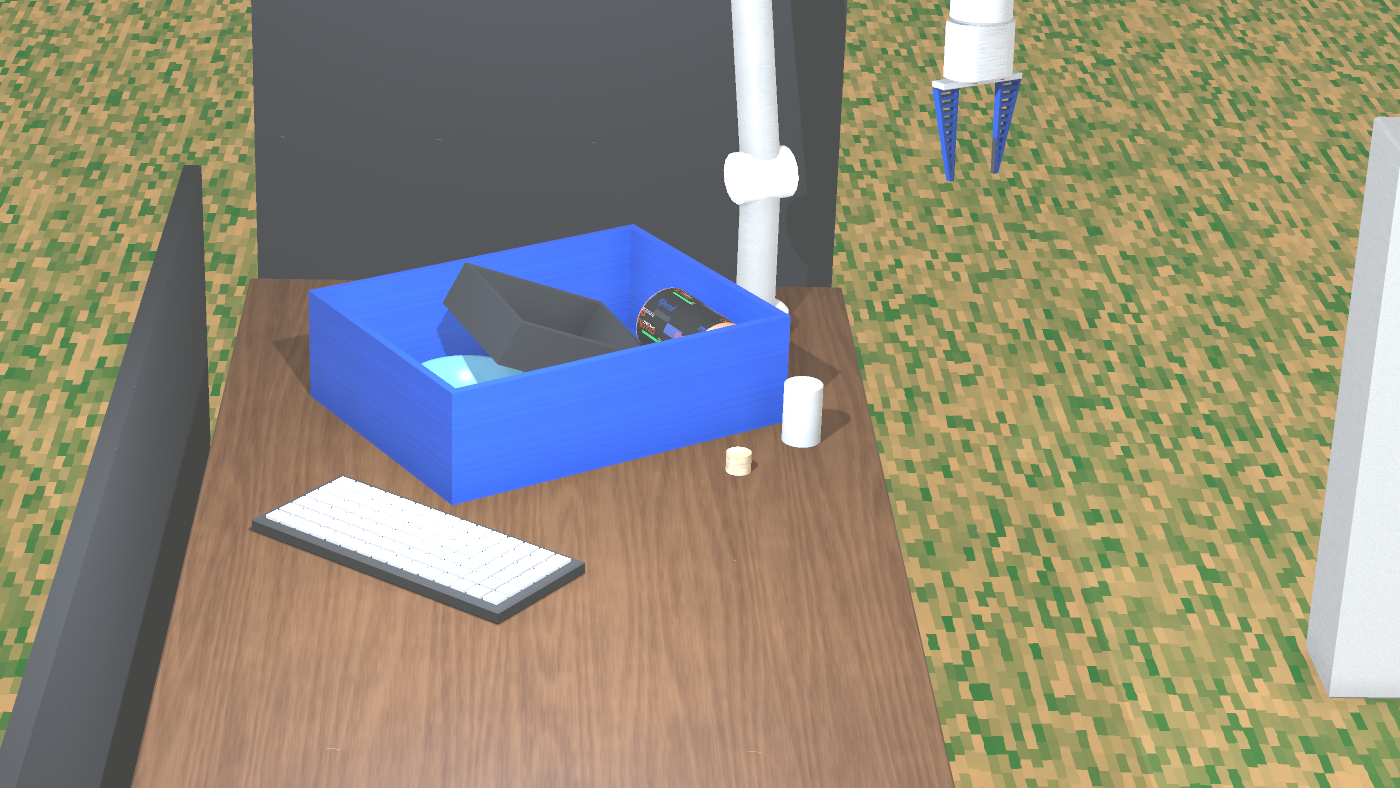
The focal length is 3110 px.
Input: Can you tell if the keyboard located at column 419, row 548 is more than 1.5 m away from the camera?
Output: Yes
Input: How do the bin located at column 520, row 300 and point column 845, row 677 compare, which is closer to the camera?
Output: Point column 845, row 677
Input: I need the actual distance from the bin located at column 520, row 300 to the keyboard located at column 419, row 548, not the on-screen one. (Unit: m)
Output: About 0.44 m
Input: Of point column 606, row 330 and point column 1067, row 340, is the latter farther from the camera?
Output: Yes
